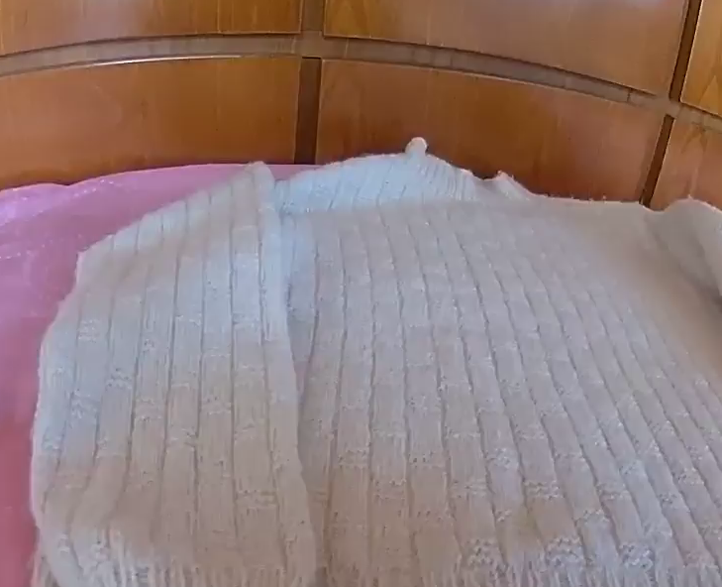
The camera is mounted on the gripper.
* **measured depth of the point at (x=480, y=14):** 0.544 metres
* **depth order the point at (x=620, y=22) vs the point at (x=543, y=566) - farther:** The point at (x=620, y=22)
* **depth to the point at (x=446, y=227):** 0.450 metres
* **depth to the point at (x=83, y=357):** 0.253 metres
